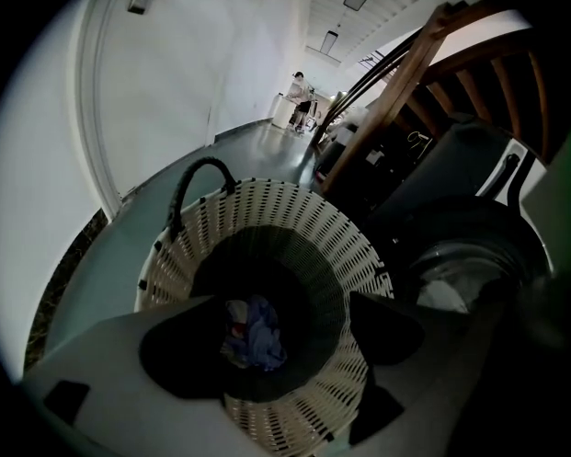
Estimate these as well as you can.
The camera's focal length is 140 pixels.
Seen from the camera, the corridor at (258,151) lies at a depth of 1.40m.
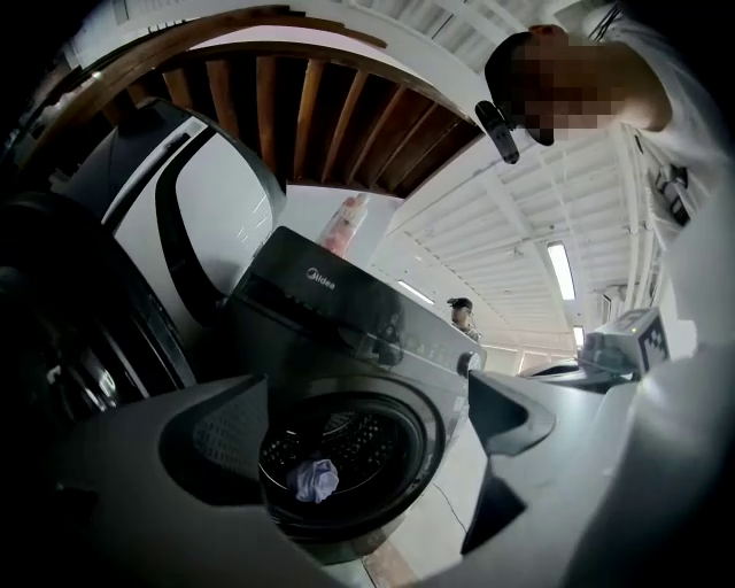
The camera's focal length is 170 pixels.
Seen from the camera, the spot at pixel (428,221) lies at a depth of 2.28m.
